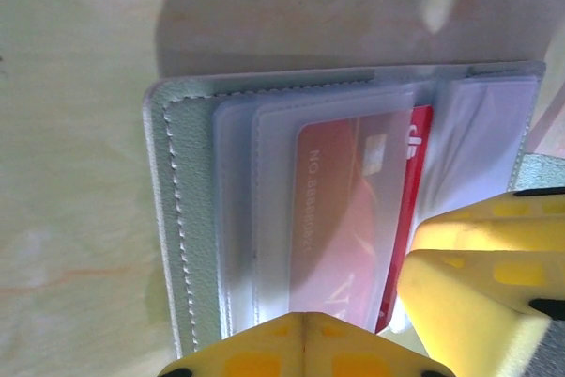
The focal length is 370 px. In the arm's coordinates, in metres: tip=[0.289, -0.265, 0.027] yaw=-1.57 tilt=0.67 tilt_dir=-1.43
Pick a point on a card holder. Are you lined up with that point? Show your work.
Card holder: pixel (178, 203)
Going straight down, the gripper lands at: (290, 296)
Gap right in the picture ≈ -0.025 m
Gap up in the picture ≈ 0.033 m
Picture right, in the arm's axes = (cos(yaw), sin(yaw)) = (cos(-1.57), sin(-1.57)) = (0.001, -1.000)
Picture up, in the arm's axes = (-sin(yaw), cos(yaw)) = (1.000, 0.001)
Move = gap right × picture right + gap up × picture up = -0.025 × (0.001, -1.000) + 0.033 × (1.000, 0.001) = (0.033, 0.025) m
Target = tip + move = (0.289, -0.265) + (0.033, 0.025) = (0.322, -0.240) m
Length of the move = √(0.033² + 0.025²) = 0.041 m
Lined up (within 0.02 m)? 0.041 ≥ 0.02, so no
